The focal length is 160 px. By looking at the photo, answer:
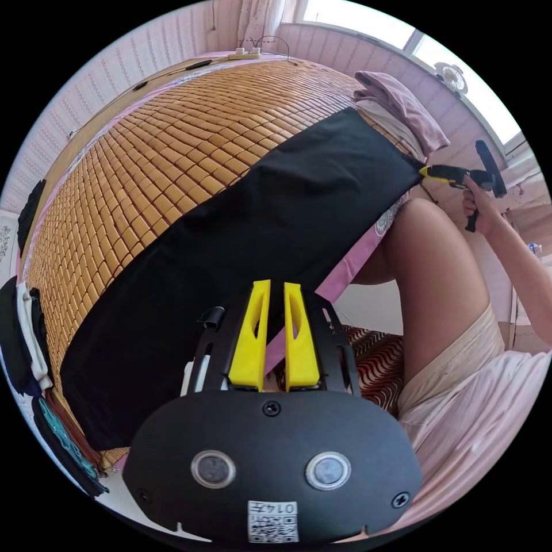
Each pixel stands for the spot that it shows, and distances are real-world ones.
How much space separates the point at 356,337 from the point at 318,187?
491mm

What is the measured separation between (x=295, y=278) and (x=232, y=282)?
0.083 m

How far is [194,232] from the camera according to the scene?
20.9 cm

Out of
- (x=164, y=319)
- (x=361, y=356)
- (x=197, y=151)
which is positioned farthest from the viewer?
(x=361, y=356)

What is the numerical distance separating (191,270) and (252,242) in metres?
0.090

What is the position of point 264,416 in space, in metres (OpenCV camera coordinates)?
(-0.005, 0.045, 0.043)

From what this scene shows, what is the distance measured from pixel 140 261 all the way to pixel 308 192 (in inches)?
11.12

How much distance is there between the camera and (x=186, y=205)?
0.723 feet

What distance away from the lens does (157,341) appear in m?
0.183

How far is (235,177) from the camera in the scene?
231 millimetres

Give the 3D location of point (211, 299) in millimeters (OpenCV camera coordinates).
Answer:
(-85, 23, 198)

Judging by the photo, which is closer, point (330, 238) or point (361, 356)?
point (330, 238)

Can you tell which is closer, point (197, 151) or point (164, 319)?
point (164, 319)

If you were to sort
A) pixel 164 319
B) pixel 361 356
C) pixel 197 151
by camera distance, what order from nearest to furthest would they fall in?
pixel 164 319 < pixel 197 151 < pixel 361 356

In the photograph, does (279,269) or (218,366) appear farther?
(279,269)

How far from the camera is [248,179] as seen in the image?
219 millimetres

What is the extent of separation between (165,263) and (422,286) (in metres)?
0.432

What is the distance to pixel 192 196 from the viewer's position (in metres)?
0.223

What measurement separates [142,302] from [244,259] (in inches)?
6.50

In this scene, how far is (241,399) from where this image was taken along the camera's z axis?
0.158 feet

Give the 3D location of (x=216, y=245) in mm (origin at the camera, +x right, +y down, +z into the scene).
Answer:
(-83, -48, 207)

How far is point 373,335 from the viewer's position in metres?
0.462

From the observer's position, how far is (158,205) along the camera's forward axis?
8.48 inches
